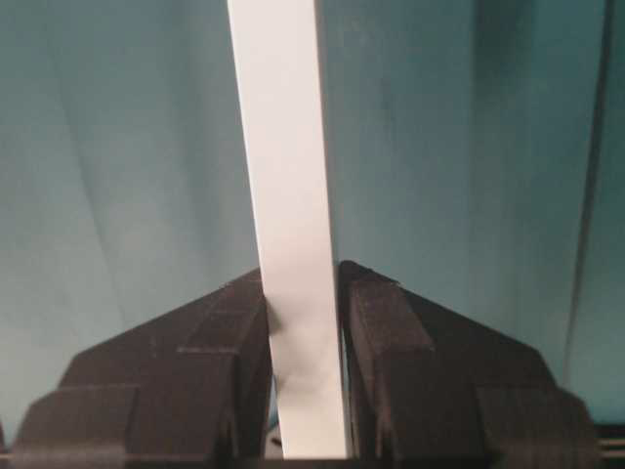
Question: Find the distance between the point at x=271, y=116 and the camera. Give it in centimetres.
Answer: Around 11.7 centimetres

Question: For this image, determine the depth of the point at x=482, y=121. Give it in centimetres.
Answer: Around 39.3 centimetres

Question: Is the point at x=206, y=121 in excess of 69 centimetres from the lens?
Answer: No

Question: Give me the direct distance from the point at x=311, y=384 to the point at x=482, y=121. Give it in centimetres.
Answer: Around 29.8 centimetres

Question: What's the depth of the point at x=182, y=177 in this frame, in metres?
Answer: Around 0.429 metres

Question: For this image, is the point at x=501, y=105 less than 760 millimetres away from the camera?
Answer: Yes

